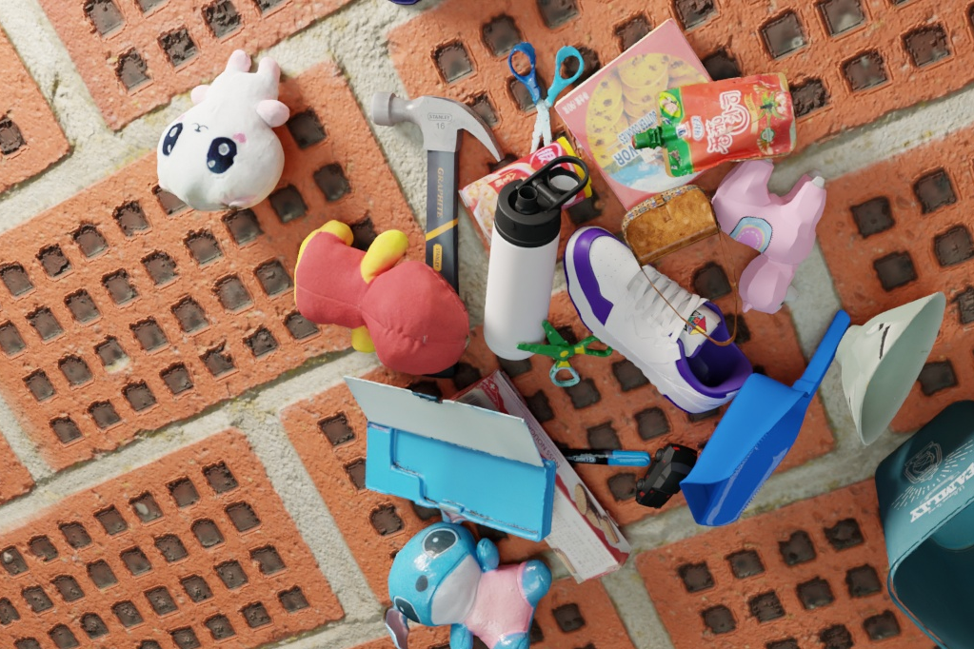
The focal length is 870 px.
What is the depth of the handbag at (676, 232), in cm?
82.3
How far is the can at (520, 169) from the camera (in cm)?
89.7
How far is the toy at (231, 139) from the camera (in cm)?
93.1
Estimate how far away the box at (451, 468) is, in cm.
98.3
